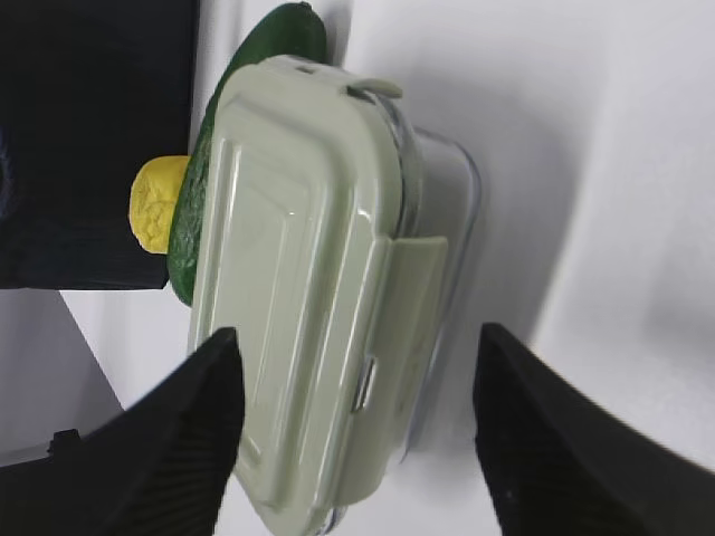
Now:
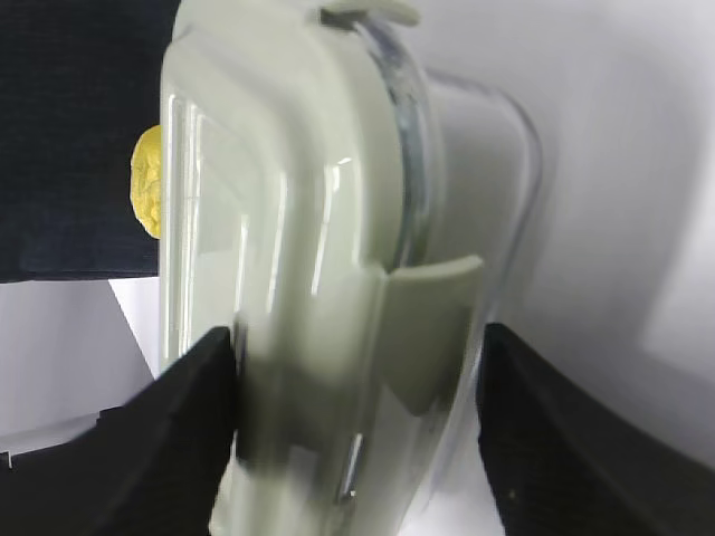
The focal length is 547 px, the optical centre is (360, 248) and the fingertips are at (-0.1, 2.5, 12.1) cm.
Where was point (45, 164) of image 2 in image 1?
[57, 186]
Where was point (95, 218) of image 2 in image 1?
[94, 234]
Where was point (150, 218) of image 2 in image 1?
[146, 233]
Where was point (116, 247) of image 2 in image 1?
[109, 260]
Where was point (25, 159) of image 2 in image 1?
[40, 180]
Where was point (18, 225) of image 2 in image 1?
[23, 238]
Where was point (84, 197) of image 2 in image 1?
[87, 215]
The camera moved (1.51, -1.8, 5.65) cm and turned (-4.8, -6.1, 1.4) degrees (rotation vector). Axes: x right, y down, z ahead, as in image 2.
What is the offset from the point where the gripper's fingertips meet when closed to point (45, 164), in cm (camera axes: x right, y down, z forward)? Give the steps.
Match in image 1: (57, 186)
Lens distortion: small
With the camera's turn undone = (57, 186) rotated by (4.8, 6.1, -1.4) degrees = (124, 150)
Parallax in x = 124 - 45 = 79 px
Pixels from centre = 124 - 360 = -236 px
Depth = (focal length * move right - pixels from centre * move ahead) / parallax = (547 * 1.51 - (-236) * 5.65) / 79 = (825.97 - (-1333.4)) / 79 = 2159.37 / 79 = 27.3 cm
Right of the camera ≈ -15.5 cm
Down from the camera ≈ -4.1 cm
From the fingertips = (right, down, depth) - fingertips = (-15.5, -4.1, 27.3) - (-0.1, 2.5, 12.1) = (-15.4, -6.6, 15.2) cm
Between the fingers? no
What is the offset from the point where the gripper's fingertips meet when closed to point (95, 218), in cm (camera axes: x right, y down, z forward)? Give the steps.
Match in image 1: (94, 234)
Lens distortion: small
With the camera's turn undone = (94, 234) rotated by (4.8, 6.1, -1.4) degrees = (161, 195)
Parallax in x = 161 - 95 = 66 px
Pixels from centre = 161 - 360 = -199 px
Depth = (focal length * move right - pixels from centre * move ahead) / parallax = (547 * 1.51 - (-199) * 5.65) / 66 = (825.97 - (-1124.35)) / 66 = 1950.32 / 66 = 29.6 cm
Right of the camera ≈ -14.1 cm
Down from the camera ≈ -1.6 cm
From the fingertips = (right, down, depth) - fingertips = (-14.1, -1.6, 29.6) - (-0.1, 2.5, 12.1) = (-14.0, -4.1, 17.5) cm
Between the fingers? no
